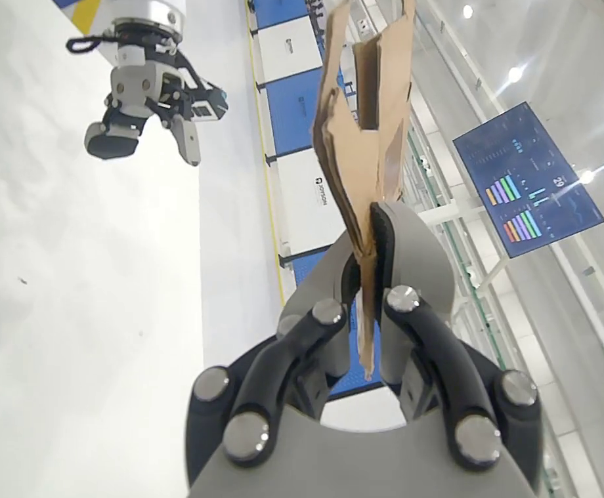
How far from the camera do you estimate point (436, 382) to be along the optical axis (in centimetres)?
6.8

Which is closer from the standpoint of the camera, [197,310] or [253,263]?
[197,310]

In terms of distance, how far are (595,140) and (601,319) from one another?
7.268 ft

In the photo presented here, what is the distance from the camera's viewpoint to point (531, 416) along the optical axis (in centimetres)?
5.8

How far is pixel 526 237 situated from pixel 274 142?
332.4 cm

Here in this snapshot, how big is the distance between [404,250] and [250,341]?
2729 millimetres

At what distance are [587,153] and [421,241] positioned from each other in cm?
454.1

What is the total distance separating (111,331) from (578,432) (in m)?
5.857

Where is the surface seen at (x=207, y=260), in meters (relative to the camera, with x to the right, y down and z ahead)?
(-0.631, 0.075, 2.340)

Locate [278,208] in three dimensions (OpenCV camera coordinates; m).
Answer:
(-0.245, -0.511, 3.978)

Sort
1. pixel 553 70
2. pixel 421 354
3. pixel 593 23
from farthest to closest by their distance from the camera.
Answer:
pixel 553 70 → pixel 593 23 → pixel 421 354

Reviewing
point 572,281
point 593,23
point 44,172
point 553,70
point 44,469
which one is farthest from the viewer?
point 572,281

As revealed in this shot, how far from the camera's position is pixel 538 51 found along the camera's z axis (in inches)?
127.84

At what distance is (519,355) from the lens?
4.381 metres

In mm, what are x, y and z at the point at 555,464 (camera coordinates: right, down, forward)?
(3665, 3198, 4057)

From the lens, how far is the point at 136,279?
62.3 cm

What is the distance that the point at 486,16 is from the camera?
380.9 centimetres

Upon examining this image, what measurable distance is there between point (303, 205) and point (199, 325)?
3196mm

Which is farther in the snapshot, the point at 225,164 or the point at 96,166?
the point at 225,164

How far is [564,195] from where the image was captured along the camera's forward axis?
2856mm

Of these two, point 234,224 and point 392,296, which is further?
point 234,224

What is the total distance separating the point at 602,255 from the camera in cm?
321.2

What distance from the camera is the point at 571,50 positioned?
2849 mm
